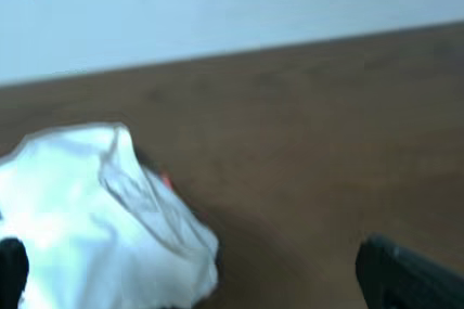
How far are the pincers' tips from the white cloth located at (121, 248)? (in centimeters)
21.5 centimeters from the fingertips.
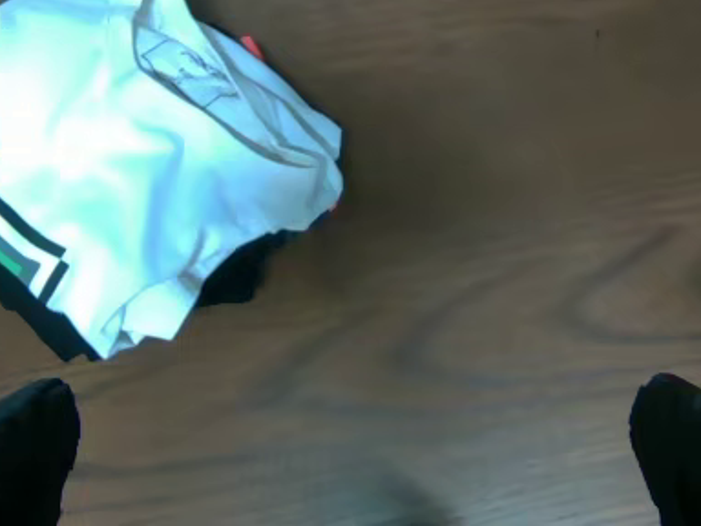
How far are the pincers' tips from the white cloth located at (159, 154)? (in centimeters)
25.6 centimeters from the fingertips.
